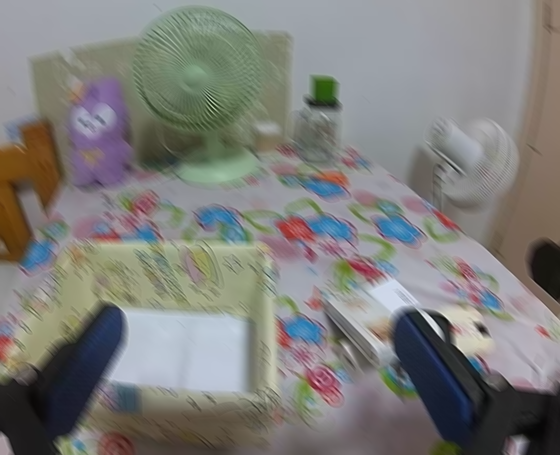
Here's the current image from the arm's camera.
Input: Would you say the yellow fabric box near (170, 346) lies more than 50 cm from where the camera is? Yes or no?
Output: no
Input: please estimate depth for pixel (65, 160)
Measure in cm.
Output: 61.1 cm
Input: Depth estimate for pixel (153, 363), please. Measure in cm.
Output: 27.1 cm
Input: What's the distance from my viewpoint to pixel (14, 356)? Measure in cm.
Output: 16.2 cm
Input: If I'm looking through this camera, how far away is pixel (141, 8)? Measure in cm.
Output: 50.5 cm
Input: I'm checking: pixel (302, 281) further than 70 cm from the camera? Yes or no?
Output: no
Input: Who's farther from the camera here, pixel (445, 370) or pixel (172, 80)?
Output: pixel (172, 80)
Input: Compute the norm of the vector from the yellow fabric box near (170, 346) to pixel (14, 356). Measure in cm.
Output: 15.4 cm
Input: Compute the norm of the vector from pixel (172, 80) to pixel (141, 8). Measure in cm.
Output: 25.7 cm
